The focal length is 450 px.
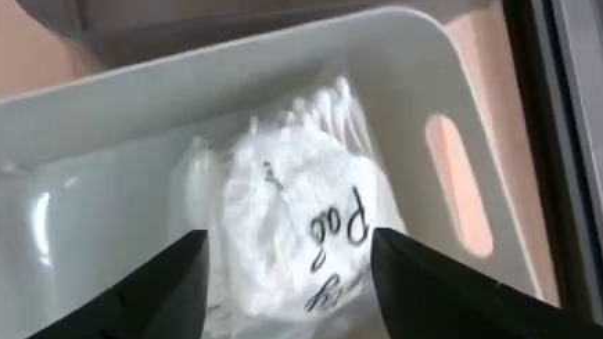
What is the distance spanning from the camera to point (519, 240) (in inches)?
6.90

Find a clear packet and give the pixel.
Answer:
(294, 258)

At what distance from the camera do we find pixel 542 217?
263mm

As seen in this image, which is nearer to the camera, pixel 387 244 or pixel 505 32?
pixel 387 244

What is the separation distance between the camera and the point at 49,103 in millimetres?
134

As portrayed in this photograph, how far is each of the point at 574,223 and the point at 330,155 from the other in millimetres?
165

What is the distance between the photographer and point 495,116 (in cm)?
26.2

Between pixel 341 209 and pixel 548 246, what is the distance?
0.156 metres

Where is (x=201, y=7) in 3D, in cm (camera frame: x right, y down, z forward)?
(-5.0, -8.1, 22.3)

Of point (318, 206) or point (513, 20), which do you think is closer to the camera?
point (318, 206)

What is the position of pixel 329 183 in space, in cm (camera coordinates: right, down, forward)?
(1.0, 0.5, 16.6)

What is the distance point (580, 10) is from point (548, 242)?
13.9 centimetres

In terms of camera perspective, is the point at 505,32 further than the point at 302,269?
Yes

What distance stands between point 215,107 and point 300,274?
82 millimetres

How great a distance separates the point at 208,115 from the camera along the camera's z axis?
0.671 feet

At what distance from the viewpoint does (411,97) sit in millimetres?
195

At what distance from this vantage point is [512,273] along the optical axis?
17.9 cm

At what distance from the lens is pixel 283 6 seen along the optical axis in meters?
0.235
